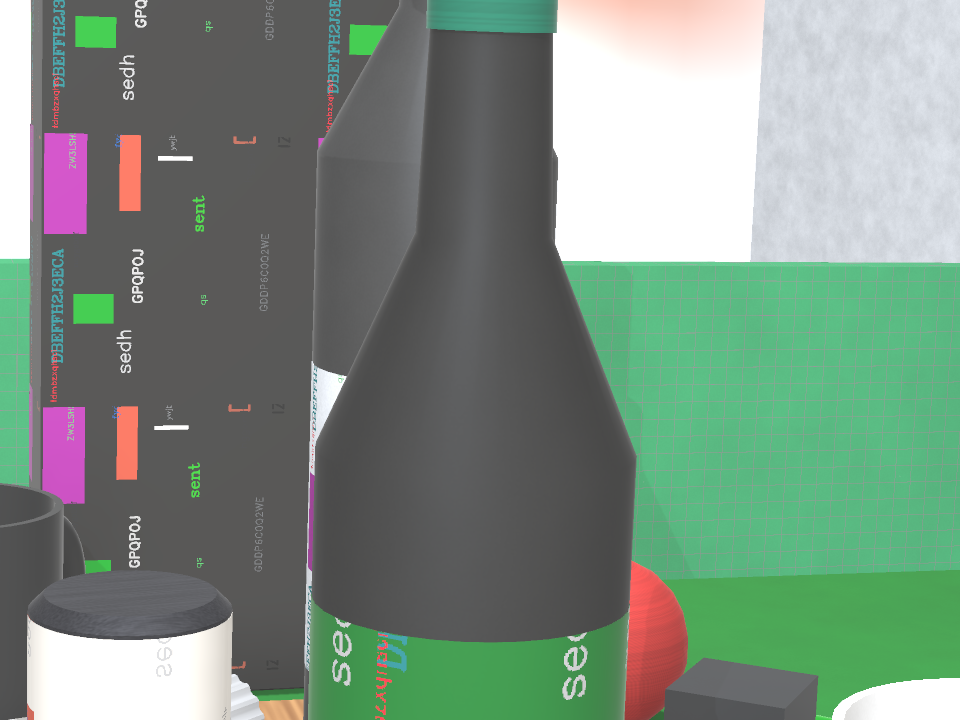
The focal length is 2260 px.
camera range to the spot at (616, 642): 0.525 m
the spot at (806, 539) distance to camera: 1.330 m
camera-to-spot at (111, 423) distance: 0.909 m
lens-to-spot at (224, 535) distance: 0.930 m
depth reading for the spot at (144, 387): 0.910 m
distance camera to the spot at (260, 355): 0.921 m
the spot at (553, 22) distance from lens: 0.513 m
